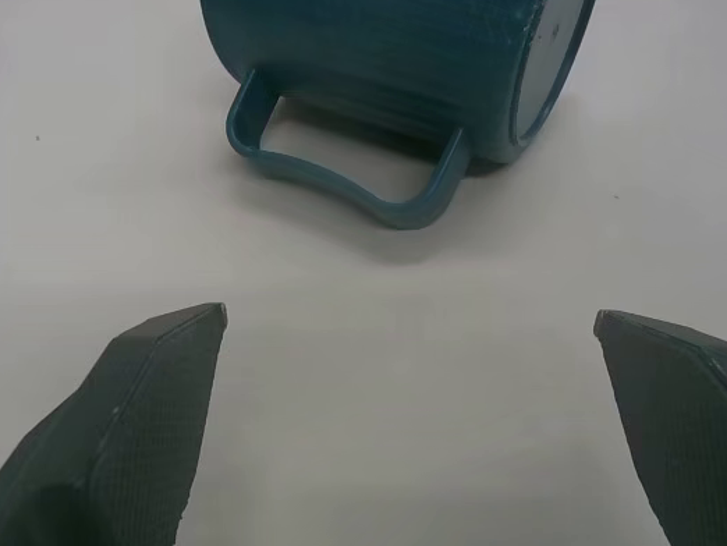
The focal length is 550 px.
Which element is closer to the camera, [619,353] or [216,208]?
[619,353]

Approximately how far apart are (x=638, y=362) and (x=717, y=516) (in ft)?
0.083

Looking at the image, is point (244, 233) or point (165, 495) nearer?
point (165, 495)

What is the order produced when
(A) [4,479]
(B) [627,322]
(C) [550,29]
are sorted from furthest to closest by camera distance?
(C) [550,29], (B) [627,322], (A) [4,479]

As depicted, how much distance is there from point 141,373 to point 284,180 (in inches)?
4.65

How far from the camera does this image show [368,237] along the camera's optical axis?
0.521ft

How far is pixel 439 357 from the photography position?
129 mm

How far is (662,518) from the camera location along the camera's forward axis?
0.076 meters

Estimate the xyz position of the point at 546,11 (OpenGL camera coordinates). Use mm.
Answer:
(42, 60, -127)

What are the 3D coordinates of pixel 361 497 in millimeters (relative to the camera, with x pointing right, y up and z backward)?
(0, -44, -106)

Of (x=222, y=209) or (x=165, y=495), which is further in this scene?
(x=222, y=209)

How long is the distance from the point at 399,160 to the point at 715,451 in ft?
0.423

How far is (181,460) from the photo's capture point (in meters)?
0.079

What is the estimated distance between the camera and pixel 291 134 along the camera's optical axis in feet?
0.618

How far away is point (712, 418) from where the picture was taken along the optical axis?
0.219 ft

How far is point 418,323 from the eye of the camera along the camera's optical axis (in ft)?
0.450

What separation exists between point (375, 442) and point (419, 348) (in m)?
0.026

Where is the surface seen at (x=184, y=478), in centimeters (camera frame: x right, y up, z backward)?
(-2.6, -3.0, -7.9)

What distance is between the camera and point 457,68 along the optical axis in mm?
134

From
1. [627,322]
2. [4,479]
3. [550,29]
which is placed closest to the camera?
[4,479]

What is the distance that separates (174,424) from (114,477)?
1.7 centimetres

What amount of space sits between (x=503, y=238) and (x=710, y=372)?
86 mm

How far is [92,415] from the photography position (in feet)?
0.205
